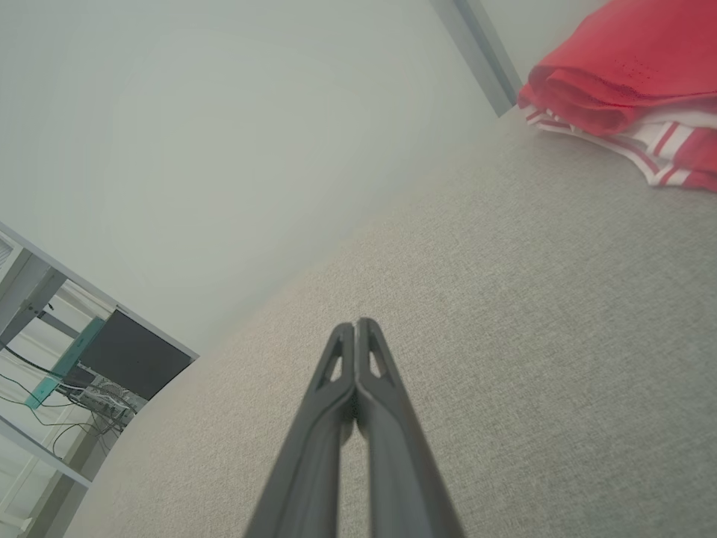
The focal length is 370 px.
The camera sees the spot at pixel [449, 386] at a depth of 21.9 cm.
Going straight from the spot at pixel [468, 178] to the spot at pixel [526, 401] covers 24.5 cm.
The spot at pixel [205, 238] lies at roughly 85.7 cm from the camera.
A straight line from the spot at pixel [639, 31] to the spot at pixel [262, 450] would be 42.0 cm long.
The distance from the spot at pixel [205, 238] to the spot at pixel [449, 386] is 77.5 cm.
